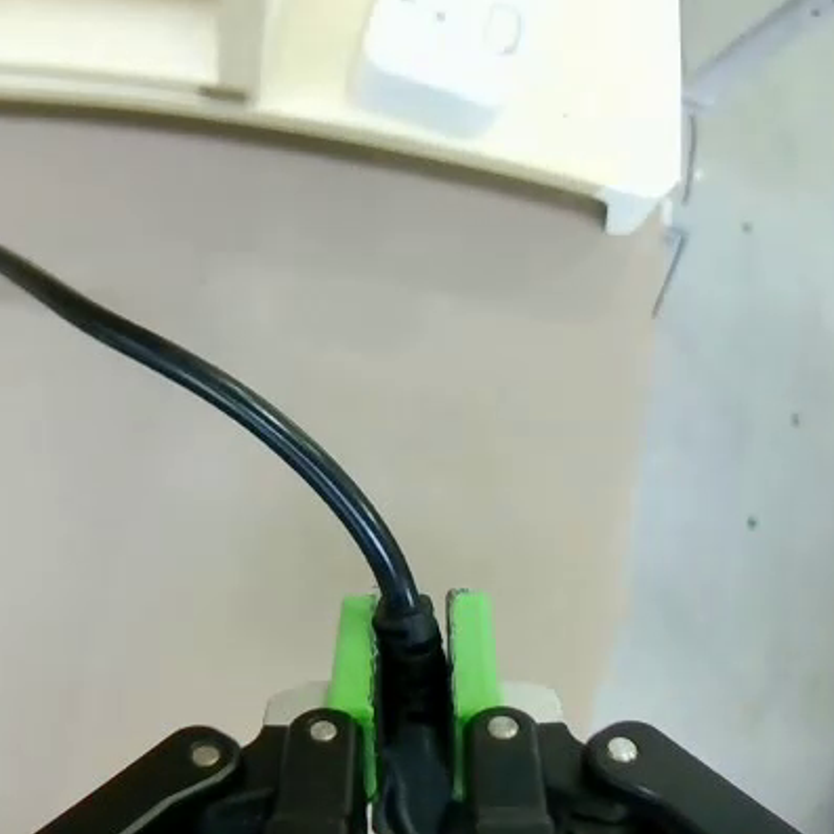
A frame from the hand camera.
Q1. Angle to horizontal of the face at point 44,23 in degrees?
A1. 3

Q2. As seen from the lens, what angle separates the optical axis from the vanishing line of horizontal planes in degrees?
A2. 77

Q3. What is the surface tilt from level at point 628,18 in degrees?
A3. 2

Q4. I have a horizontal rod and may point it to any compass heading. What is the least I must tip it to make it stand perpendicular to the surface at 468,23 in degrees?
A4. 88

